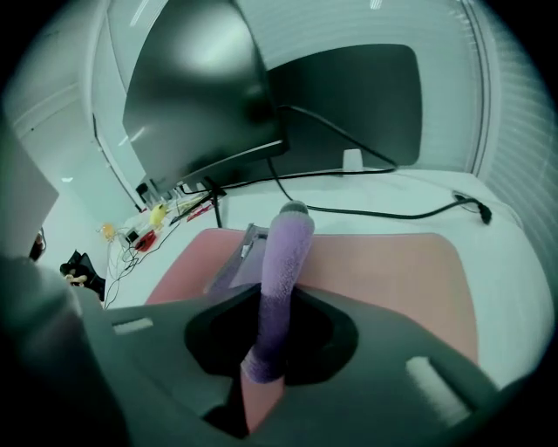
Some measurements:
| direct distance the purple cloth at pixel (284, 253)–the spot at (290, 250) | 5 millimetres |
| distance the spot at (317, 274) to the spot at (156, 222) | 644 millimetres |
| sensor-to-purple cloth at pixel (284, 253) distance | 89 millimetres |
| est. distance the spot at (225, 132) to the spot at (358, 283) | 253 millimetres |
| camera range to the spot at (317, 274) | 140 millimetres |
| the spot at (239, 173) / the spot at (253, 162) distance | 74 millimetres |
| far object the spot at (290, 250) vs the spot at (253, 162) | the spot at (253, 162) |
